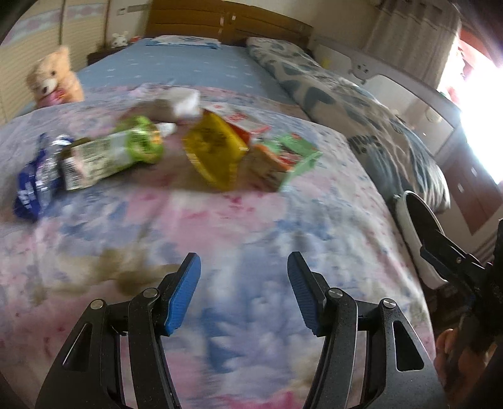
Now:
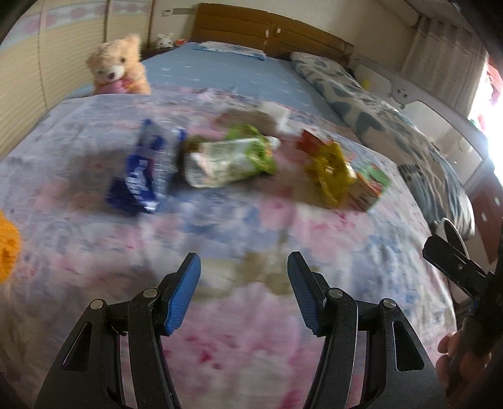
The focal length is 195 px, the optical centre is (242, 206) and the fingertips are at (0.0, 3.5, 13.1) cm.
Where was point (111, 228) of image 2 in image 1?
[19, 235]
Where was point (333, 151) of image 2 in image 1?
[210, 125]
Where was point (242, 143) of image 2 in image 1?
[118, 137]
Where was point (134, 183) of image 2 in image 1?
[25, 195]
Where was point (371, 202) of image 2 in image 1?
[280, 179]
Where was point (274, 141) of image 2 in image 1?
[167, 127]
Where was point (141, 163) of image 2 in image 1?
[30, 176]
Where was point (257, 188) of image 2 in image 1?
[134, 180]
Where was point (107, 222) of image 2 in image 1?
[18, 230]
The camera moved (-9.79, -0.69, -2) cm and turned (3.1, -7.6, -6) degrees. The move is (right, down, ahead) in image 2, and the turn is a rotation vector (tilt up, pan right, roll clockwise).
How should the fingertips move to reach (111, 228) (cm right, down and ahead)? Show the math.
Match in image 1: (19, 235)
Lens distortion: too large to triangulate
Depth ~ 13.9 cm
Right of the camera ~ -11.3 cm
Down from the camera ~ 1.9 cm
From the fingertips = (right, down, depth) - fingertips = (-11.3, 1.9, 13.9) - (0.0, 3.5, 13.1) = (-11.3, -1.6, 0.8) cm
Between the fingers? no
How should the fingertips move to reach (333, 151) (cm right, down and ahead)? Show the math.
Match in image 1: (210, 125)
Lens distortion: too large to triangulate
Depth ~ 18.7 cm
Right of the camera ~ 9.9 cm
Down from the camera ~ -5.9 cm
From the fingertips = (right, down, depth) - fingertips = (9.9, -5.9, 18.7) - (0.0, 3.5, 13.1) = (9.9, -9.4, 5.6) cm
Between the fingers? no
